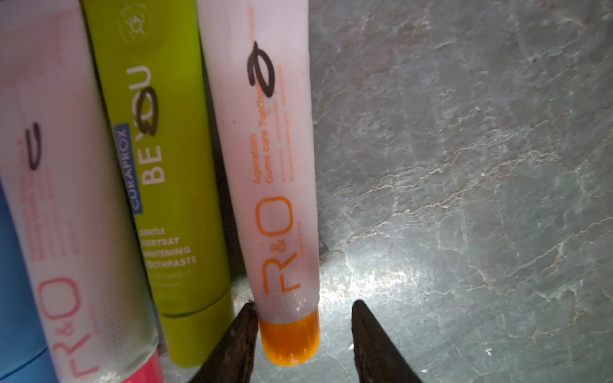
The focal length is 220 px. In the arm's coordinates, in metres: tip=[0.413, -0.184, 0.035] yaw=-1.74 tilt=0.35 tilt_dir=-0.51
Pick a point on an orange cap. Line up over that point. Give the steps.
Orange cap: pixel (288, 337)
Where the gripper would land: (304, 311)
Gap right in the picture ≈ -0.007 m
Gap up in the picture ≈ -0.005 m
Picture right, in the arm's axes = (cos(yaw), sin(yaw)) = (cos(-1.74), sin(-1.74)) = (-0.168, -0.986)
Picture up, in the arm's axes = (-sin(yaw), cos(yaw)) = (0.986, -0.168)
Move = gap right × picture right + gap up × picture up = -0.007 × (-0.168, -0.986) + (-0.005) × (0.986, -0.168) = (-0.004, 0.008) m
Target = tip + move = (0.413, -0.184) + (-0.004, 0.008) = (0.409, -0.176) m
Length of the move = √((-0.004)² + 0.008²) = 0.009 m
Lined up to begin with (within 0.02 m)? 0.009 < 0.02, so yes
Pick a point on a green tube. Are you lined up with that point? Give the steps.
Green tube: pixel (172, 199)
Where the gripper would land: (304, 311)
Gap right in the picture ≈ -0.050 m
Gap up in the picture ≈ 0.049 m
Picture right, in the arm's axes = (cos(yaw), sin(yaw)) = (cos(-1.74), sin(-1.74)) = (-0.168, -0.986)
Picture up, in the arm's axes = (-sin(yaw), cos(yaw)) = (0.986, -0.168)
Move = gap right × picture right + gap up × picture up = -0.050 × (-0.168, -0.986) + 0.049 × (0.986, -0.168) = (0.057, 0.041) m
Target = tip + move = (0.413, -0.184) + (0.057, 0.041) = (0.470, -0.143) m
Length of the move = √(0.057² + 0.041²) = 0.070 m
Lined up (within 0.02 m)? 0.070 ≥ 0.02, so no
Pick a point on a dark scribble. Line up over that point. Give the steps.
Dark scribble: pixel (263, 71)
Where the gripper would land: (304, 311)
Gap right in the picture ≈ -0.015 m
Gap up in the picture ≈ 0.092 m
Picture right, in the arm's axes = (cos(yaw), sin(yaw)) = (cos(-1.74), sin(-1.74)) = (-0.168, -0.986)
Picture up, in the arm's axes = (-sin(yaw), cos(yaw)) = (0.986, -0.168)
Move = gap right × picture right + gap up × picture up = -0.015 × (-0.168, -0.986) + 0.092 × (0.986, -0.168) = (0.093, -0.001) m
Target = tip + move = (0.413, -0.184) + (0.093, -0.001) = (0.506, -0.185) m
Length of the move = √(0.093² + (-0.001)²) = 0.093 m
Lined up to begin with (within 0.02 m)? 0.093 ≥ 0.02, so no
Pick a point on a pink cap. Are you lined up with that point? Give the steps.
Pink cap: pixel (149, 371)
Where the gripper would land: (304, 311)
Gap right in the picture ≈ -0.070 m
Gap up in the picture ≈ -0.026 m
Picture right, in the arm's axes = (cos(yaw), sin(yaw)) = (cos(-1.74), sin(-1.74)) = (-0.168, -0.986)
Picture up, in the arm's axes = (-sin(yaw), cos(yaw)) = (0.986, -0.168)
Move = gap right × picture right + gap up × picture up = -0.070 × (-0.168, -0.986) + (-0.026) × (0.986, -0.168) = (-0.014, 0.073) m
Target = tip + move = (0.413, -0.184) + (-0.014, 0.073) = (0.399, -0.111) m
Length of the move = √((-0.014)² + 0.073²) = 0.074 m
Lined up (within 0.02 m)? 0.074 ≥ 0.02, so no
